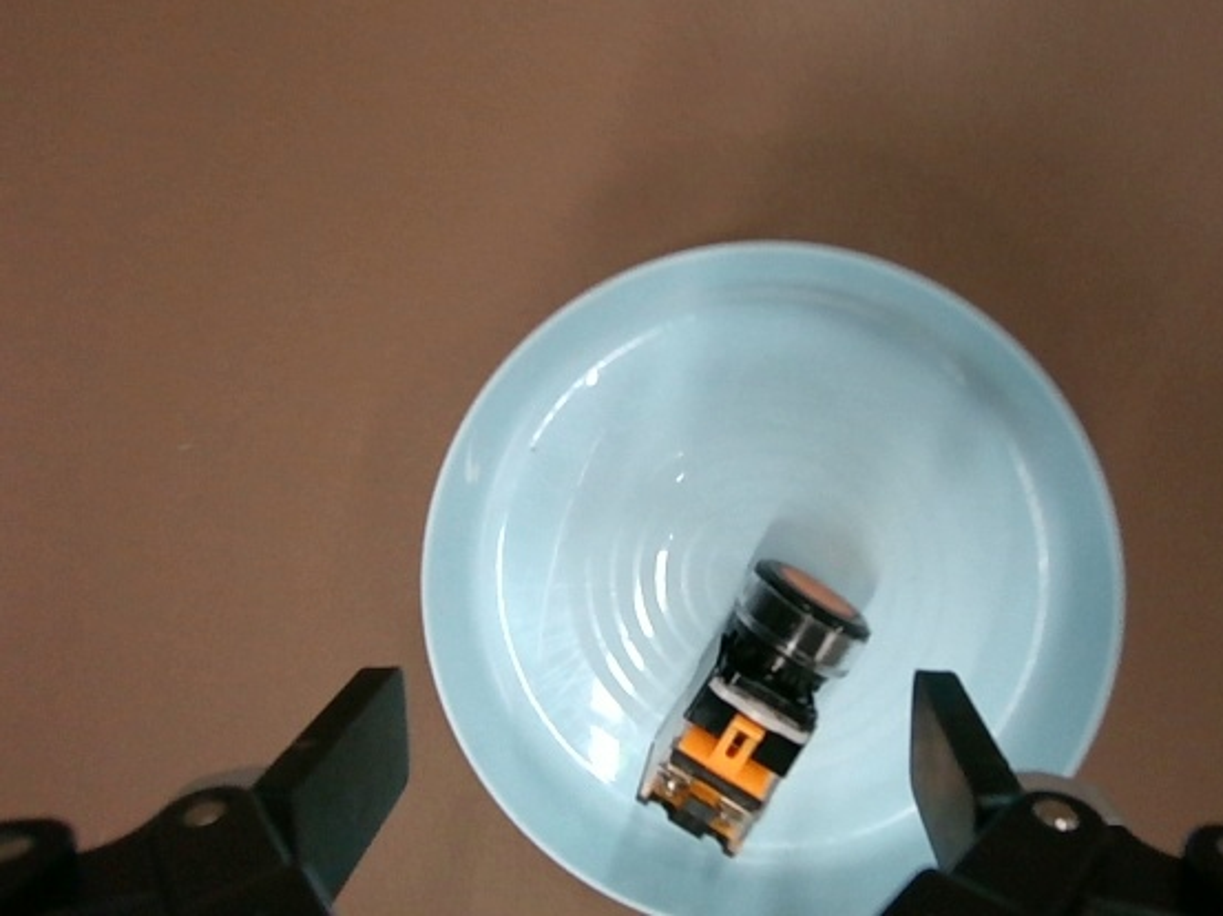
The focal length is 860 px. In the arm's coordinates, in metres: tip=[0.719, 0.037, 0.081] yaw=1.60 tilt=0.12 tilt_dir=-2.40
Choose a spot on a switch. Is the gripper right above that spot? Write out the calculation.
Switch: at (764, 704)
Going straight down, the gripper lands at: (700, 615)
Offset right in the image ≈ 0.018 m
Offset up in the image ≈ -0.015 m
Image right, in the arm's axes = (cos(yaw), sin(yaw)) = (cos(1.60), sin(1.60)) = (-0.029, 1.000)
Image up, in the arm's axes = (-sin(yaw), cos(yaw)) = (-1.000, -0.029)
Move = offset right · image right + offset up · image up = 0.018 · (-0.029, 1.000) + (-0.015) · (-1.000, -0.029) = (0.014, 0.018) m
Target = tip + move = (0.719, 0.037) + (0.014, 0.018) = (0.733, 0.055) m
Distance to move = √(0.014² + 0.018²) = 0.023 m
Lined up (within 0.02 m)? 0.023 ≥ 0.02, so no
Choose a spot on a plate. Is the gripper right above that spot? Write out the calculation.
Plate: at (666, 430)
Going straight down, the gripper lands at: (700, 615)
Offset right in the image ≈ -0.008 m
Offset up in the image ≈ 0.052 m
Image right, in the arm's axes = (cos(yaw), sin(yaw)) = (cos(1.60), sin(1.60)) = (-0.029, 1.000)
Image up, in the arm's axes = (-sin(yaw), cos(yaw)) = (-1.000, -0.029)
Move = offset right · image right + offset up · image up = -0.008 · (-0.029, 1.000) + 0.052 · (-1.000, -0.029) = (-0.052, -0.010) m
Target = tip + move = (0.719, 0.037) + (-0.052, -0.010) = (0.667, 0.027) m
Distance to move = √((-0.052)² + (-0.010)²) = 0.053 m
Lined up (within 0.02 m)? 0.053 ≥ 0.02, so no
